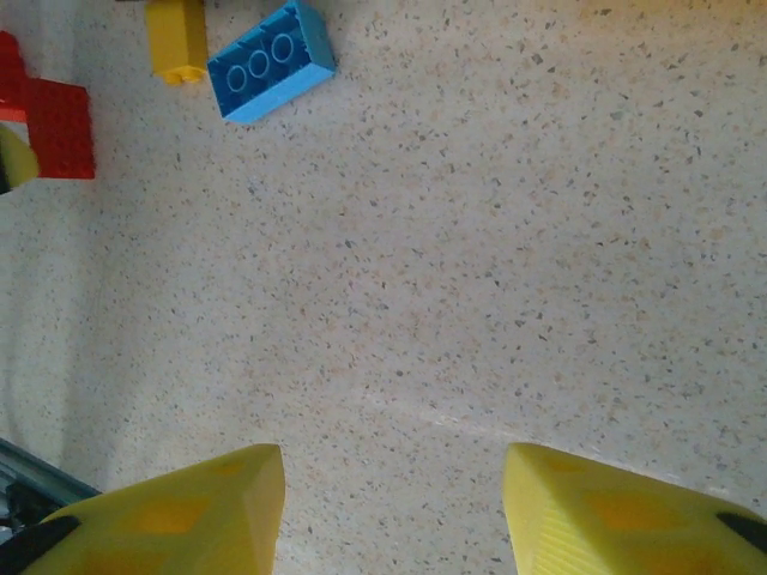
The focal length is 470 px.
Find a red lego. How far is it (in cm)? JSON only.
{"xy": [53, 126], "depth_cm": 31.5}
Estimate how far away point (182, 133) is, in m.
0.29
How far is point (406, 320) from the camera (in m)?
0.24
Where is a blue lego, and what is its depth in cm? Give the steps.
Location: (271, 60)
Edge pixels: (215, 94), (325, 29)
Span in the image = sqrt((325 - 215)^2 + (94 - 29)^2) = 128 px
Physical span ≈ 6.7 cm
Distance from the camera = focal length * physical span / span in the image = 470 * 6.7 / 128 = 24.6 cm
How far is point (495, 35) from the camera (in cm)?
19.9
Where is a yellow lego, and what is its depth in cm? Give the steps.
Location: (176, 36)
Edge pixels: (149, 44), (207, 39)
Span in the image = sqrt((207 - 149)^2 + (44 - 39)^2) = 58 px
Physical span ≈ 3.5 cm
Distance from the camera = focal length * physical span / span in the image = 470 * 3.5 / 58 = 28.4 cm
